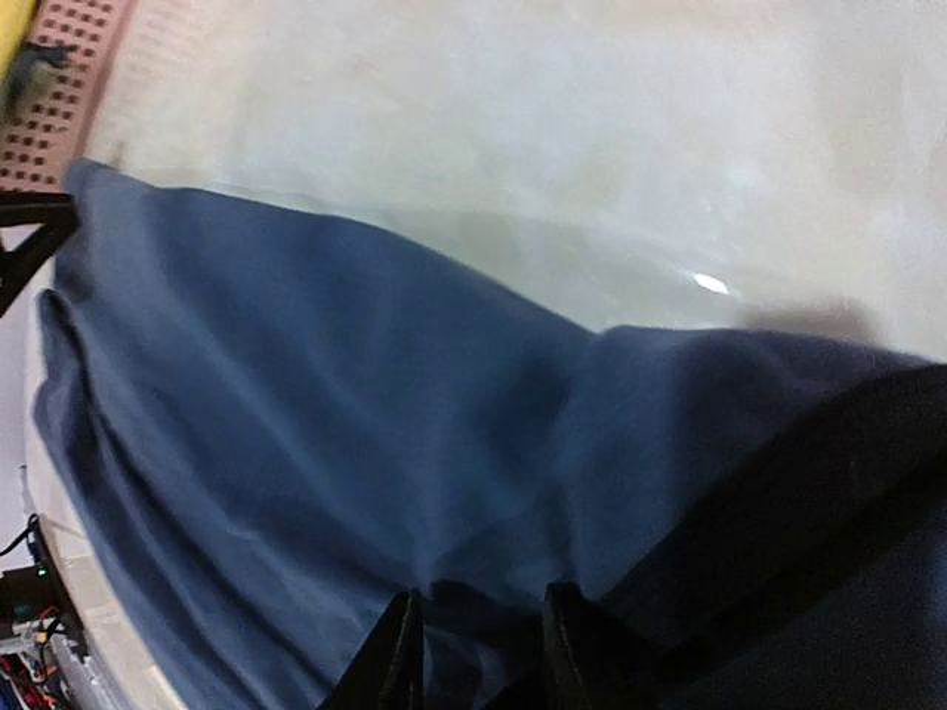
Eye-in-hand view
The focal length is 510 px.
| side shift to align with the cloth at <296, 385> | left 2.1 inches |
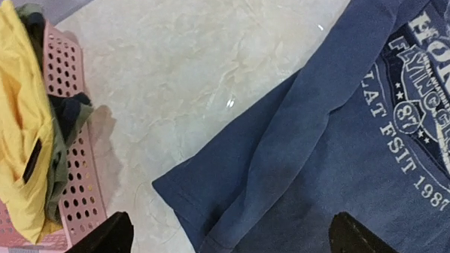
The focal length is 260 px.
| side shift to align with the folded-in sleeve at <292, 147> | right 2.4 inches |
